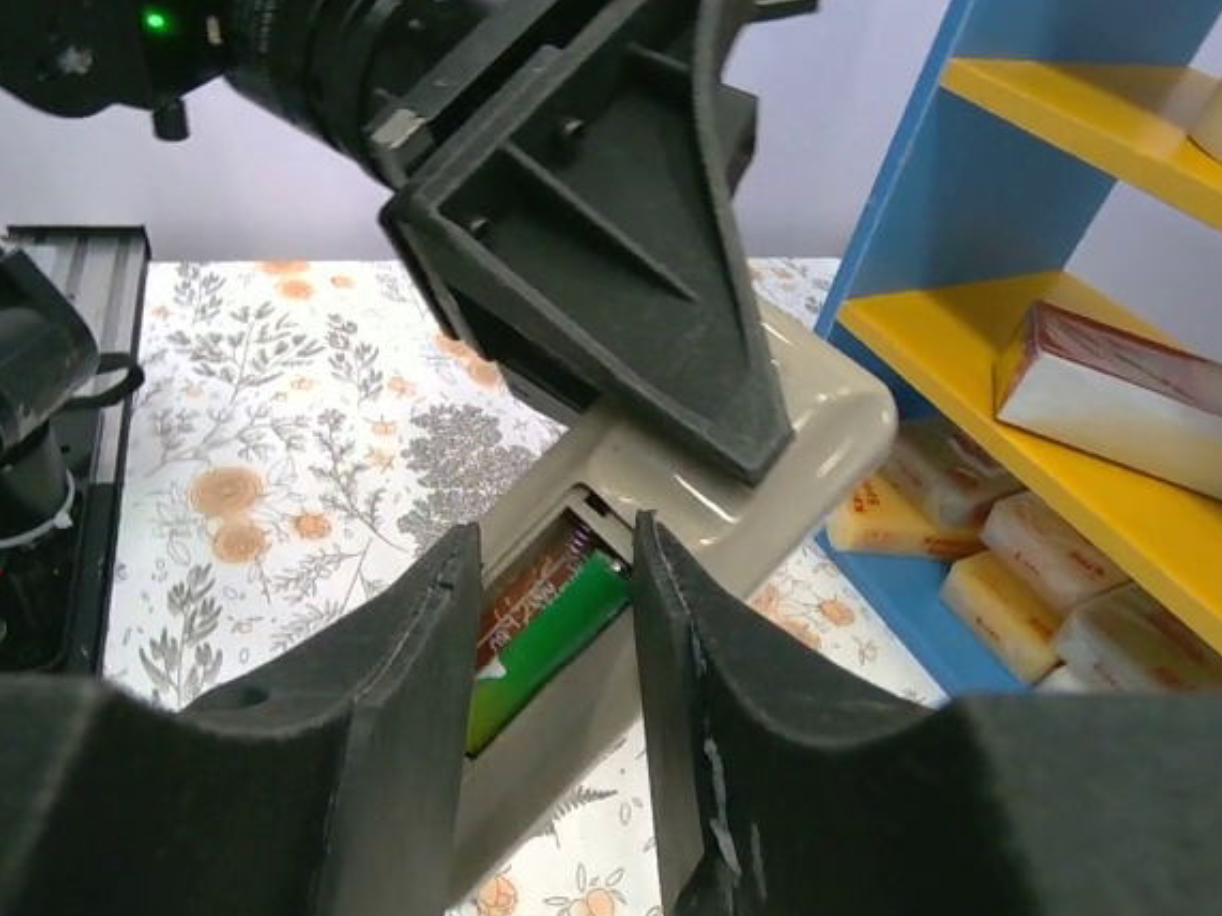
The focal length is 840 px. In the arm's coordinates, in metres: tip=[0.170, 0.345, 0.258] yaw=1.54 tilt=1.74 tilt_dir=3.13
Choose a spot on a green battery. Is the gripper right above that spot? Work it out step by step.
Green battery: pixel (593, 596)
Spot straight below the gripper: (551, 565)
Error right in the image ≈ 0.008 m
Error up in the image ≈ -0.007 m
Image right, in the arm's axes = (cos(yaw), sin(yaw)) = (cos(1.54), sin(1.54)) = (0.031, 1.000)
Image up, in the arm's axes = (-sin(yaw), cos(yaw)) = (-1.000, 0.031)
Move = error right × image right + error up × image up = 0.008 × (0.031, 1.000) + (-0.007) × (-1.000, 0.031) = (0.007, 0.008) m
New position = tip + move = (0.170, 0.345) + (0.007, 0.008) = (0.177, 0.353) m
Length of the move = √(0.007² + 0.008²) = 0.011 m
Lined up (within 0.02 m)? 0.011 < 0.02, so yes
